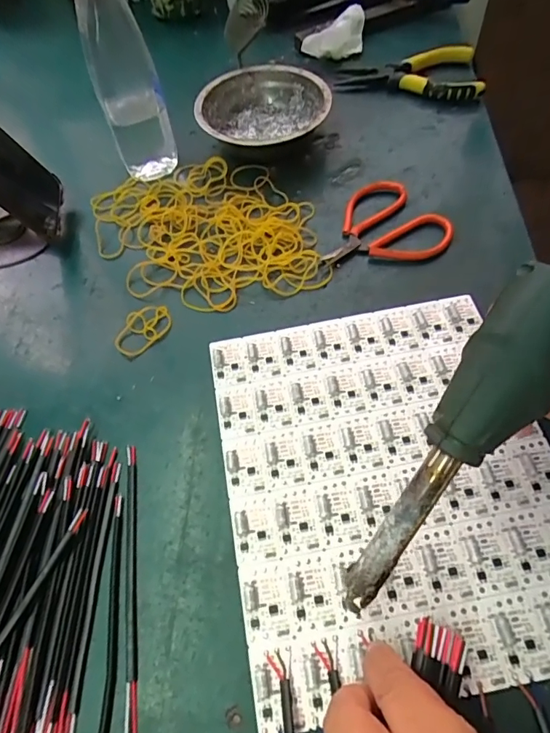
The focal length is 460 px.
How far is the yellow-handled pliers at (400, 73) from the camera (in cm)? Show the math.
Edges: (333, 89), (484, 81)
Actual size parallel to the image plane: about 15.3 cm
Apparent size = sqrt((484 - 333)^2 + (89 - 81)^2) = 151 px
Distance from the camera = focal length * actual size / apparent size = 460 * 15.3 / 151 = 46.6 cm
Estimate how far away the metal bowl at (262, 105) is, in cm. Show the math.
Edges: (193, 112), (332, 96)
Actual size parallel to the image plane: about 13.6 cm
Apparent size = sqrt((332 - 193)^2 + (112 - 96)^2) = 140 px
Distance from the camera = focal length * actual size / apparent size = 460 * 13.6 / 140 = 44.7 cm
